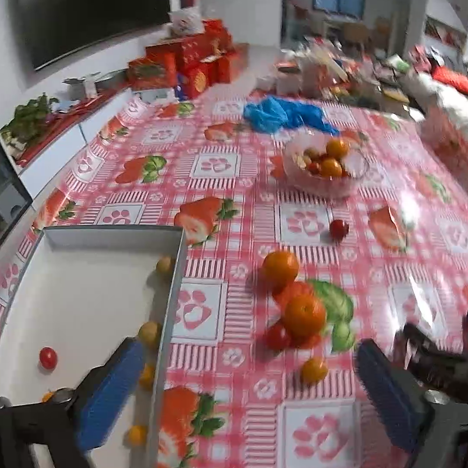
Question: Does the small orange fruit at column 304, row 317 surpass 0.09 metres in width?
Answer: No

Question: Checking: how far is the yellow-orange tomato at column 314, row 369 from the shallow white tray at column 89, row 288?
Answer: 0.26 metres

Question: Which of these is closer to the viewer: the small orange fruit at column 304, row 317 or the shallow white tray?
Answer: The small orange fruit

